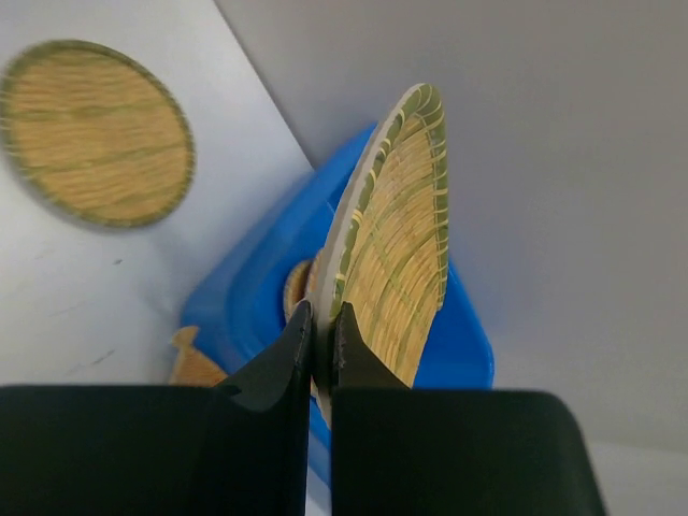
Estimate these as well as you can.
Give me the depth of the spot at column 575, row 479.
3.0 cm

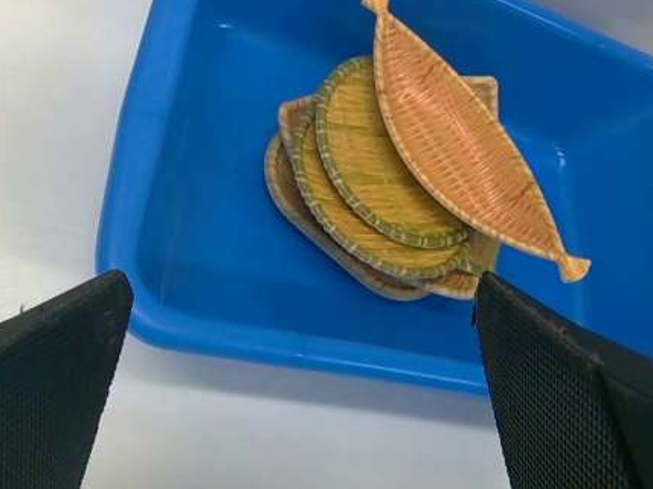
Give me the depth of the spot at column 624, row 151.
63.3 cm

